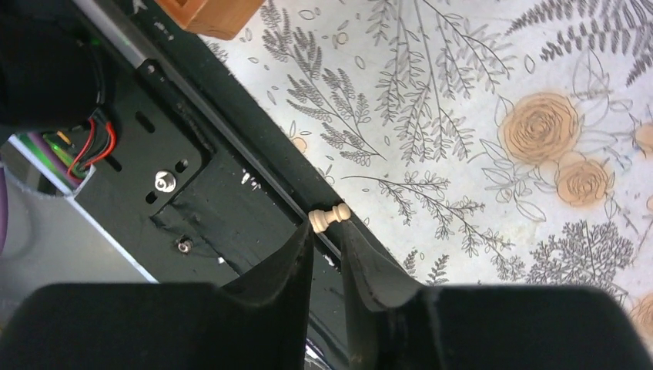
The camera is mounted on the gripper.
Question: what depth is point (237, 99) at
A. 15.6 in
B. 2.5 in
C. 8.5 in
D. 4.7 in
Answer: C

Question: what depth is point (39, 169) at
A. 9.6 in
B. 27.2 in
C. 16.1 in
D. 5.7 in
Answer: A

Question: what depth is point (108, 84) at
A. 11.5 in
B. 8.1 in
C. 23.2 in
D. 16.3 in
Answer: B

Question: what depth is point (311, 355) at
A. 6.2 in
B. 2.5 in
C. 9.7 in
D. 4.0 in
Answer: C

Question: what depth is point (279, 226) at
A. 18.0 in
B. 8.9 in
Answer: B

